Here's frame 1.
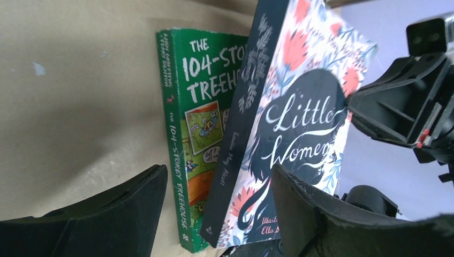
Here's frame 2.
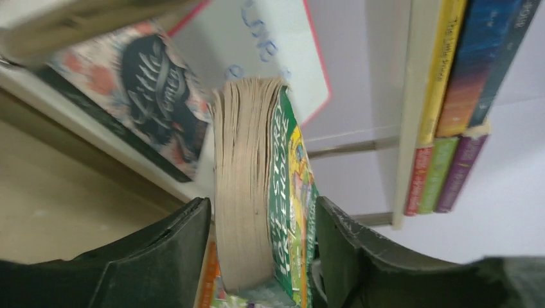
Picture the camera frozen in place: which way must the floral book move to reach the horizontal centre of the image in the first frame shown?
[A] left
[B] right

A

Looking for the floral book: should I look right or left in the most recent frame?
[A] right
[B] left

B

